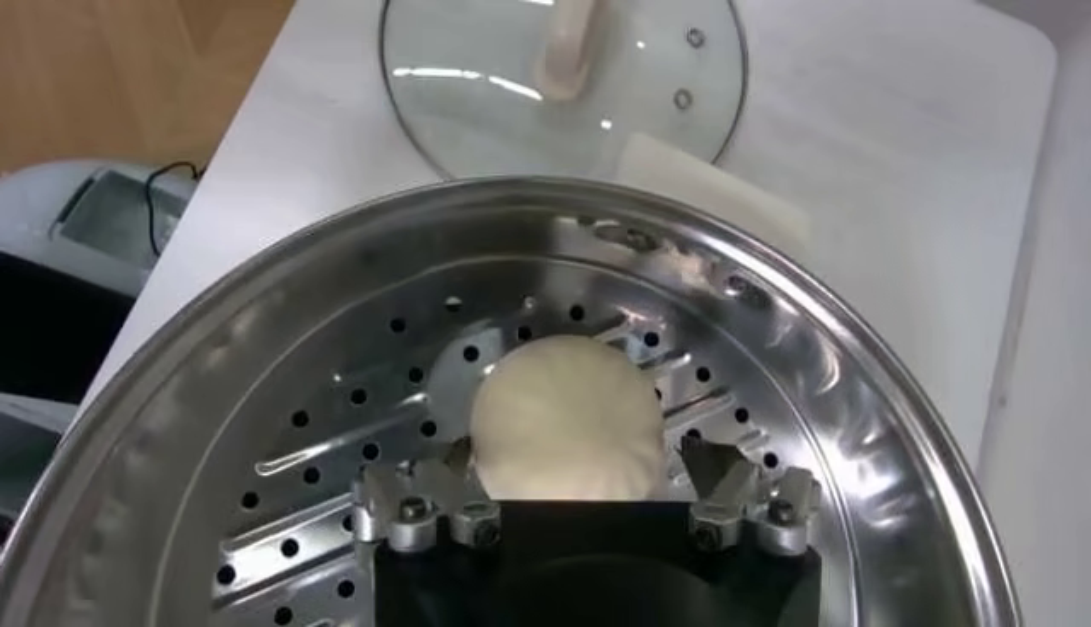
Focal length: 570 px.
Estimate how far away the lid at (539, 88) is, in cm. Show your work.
True size ≈ 27.4 cm
Edges: (389, 88), (742, 88)
Size in the image = 742 − 389 = 353 px
Depth = focal length × true size / size in the image = 570 × 27.4 / 353 = 44.2 cm
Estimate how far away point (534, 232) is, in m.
0.246
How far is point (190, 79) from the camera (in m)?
1.217
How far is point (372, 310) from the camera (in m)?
0.252
